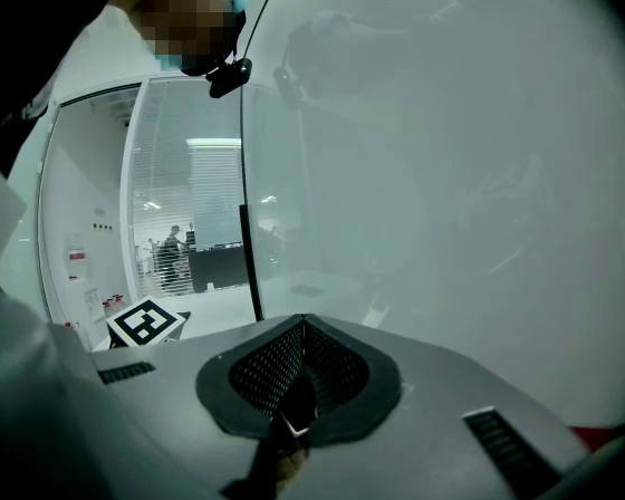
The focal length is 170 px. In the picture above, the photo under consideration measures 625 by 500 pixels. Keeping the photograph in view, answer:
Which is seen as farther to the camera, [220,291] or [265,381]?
[220,291]

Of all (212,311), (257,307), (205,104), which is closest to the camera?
(257,307)

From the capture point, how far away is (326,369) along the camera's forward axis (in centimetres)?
8.7

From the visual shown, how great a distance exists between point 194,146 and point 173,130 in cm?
20.6

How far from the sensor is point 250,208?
370mm

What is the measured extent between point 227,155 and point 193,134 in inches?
11.10

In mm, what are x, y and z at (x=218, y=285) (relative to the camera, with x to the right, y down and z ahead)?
(-555, 216, 913)

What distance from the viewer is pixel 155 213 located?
0.76 metres

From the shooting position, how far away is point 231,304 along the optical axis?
713 mm

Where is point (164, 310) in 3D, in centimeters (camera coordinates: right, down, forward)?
(-16.5, 7.3, 14.8)

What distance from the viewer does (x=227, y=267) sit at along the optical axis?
942 millimetres

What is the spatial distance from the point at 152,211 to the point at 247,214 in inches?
34.03

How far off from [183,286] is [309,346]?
107.9 centimetres

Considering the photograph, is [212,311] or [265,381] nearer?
[265,381]

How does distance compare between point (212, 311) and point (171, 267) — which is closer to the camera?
point (212, 311)

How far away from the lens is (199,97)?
2.552 feet

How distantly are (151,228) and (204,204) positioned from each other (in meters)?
0.36

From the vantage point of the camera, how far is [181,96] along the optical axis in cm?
70.9

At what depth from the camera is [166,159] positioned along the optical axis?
75.1 cm

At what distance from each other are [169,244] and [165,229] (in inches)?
3.77

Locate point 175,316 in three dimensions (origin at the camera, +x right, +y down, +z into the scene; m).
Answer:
(-0.149, 0.077, 0.150)

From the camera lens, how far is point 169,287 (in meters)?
0.81

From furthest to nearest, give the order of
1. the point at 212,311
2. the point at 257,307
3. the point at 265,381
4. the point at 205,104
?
the point at 205,104
the point at 212,311
the point at 257,307
the point at 265,381
